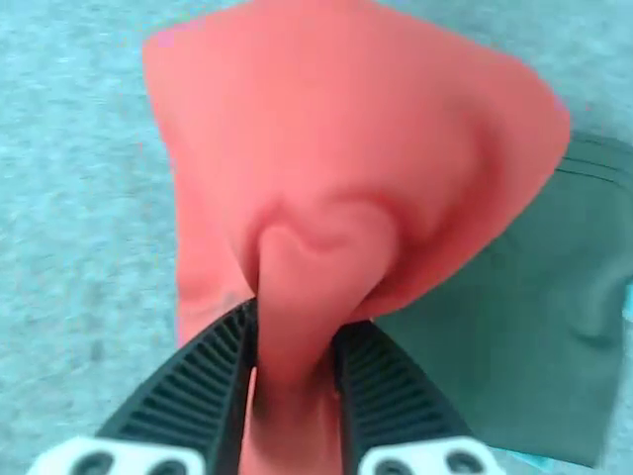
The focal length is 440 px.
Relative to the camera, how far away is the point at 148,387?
0.301ft

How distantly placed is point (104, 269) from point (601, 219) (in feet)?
1.064

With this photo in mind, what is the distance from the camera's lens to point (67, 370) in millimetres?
294

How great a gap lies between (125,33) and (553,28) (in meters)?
0.302

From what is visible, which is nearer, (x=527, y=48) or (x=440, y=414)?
(x=440, y=414)

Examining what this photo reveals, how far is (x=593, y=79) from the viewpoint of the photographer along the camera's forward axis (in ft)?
1.032

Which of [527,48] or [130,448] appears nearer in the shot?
[130,448]

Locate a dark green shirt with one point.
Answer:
(514,318)

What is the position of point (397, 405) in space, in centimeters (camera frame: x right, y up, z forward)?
(1.4, -3.4, 9.0)

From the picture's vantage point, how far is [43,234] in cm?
30.0

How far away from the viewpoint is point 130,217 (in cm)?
30.2

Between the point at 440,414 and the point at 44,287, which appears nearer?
the point at 440,414

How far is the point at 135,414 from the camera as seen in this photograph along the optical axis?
0.279 feet

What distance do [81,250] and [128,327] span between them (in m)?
0.060

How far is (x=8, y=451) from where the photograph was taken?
11.37 inches

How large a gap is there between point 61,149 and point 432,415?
1.020 feet

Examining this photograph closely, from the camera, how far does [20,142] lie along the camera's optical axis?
0.305 metres

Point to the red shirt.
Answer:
[346, 148]

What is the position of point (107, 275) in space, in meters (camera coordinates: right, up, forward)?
(-0.146, -0.025, 0.299)
